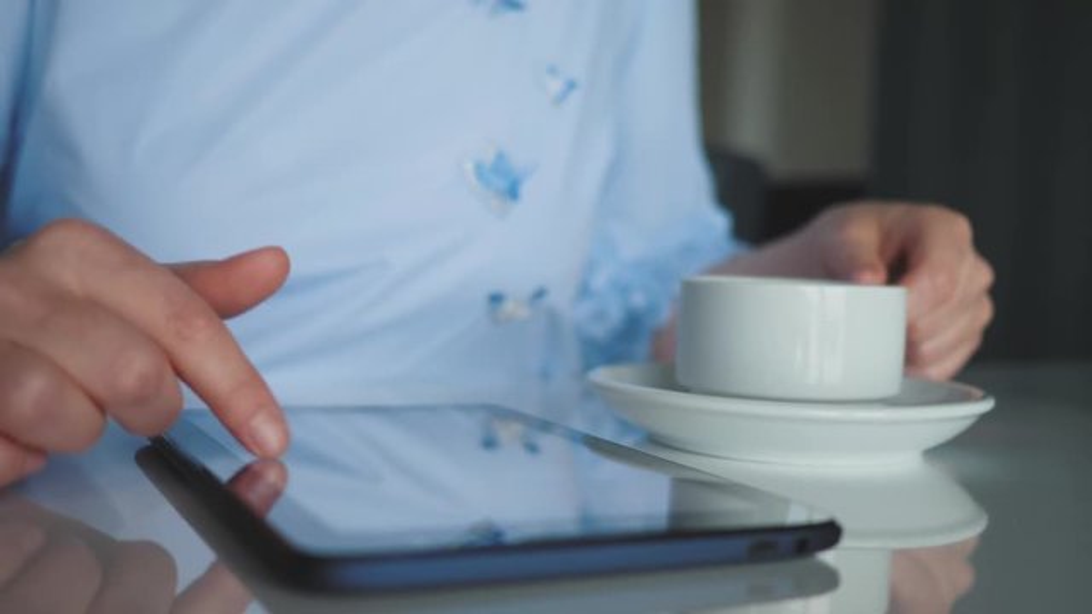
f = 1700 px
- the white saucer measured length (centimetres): 13.7
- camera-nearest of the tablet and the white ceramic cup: tablet
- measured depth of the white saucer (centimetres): 60.5
